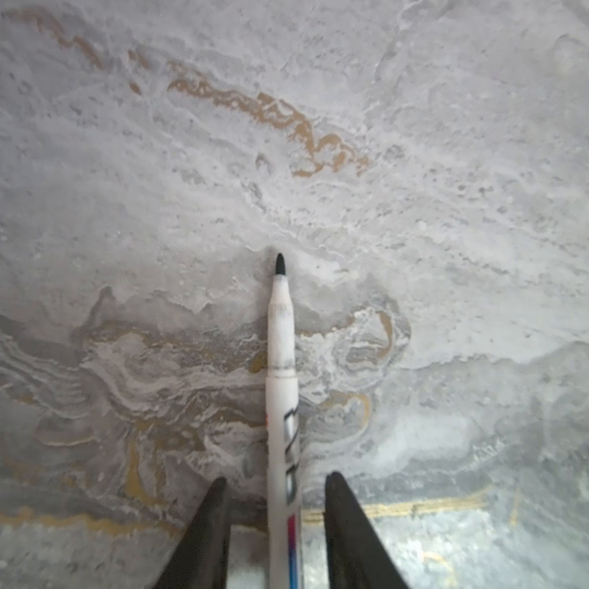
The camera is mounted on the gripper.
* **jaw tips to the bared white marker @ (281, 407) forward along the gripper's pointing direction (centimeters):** 1
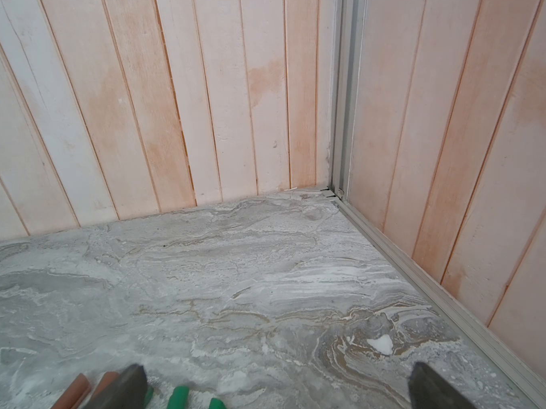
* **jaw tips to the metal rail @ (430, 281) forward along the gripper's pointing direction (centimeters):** 20
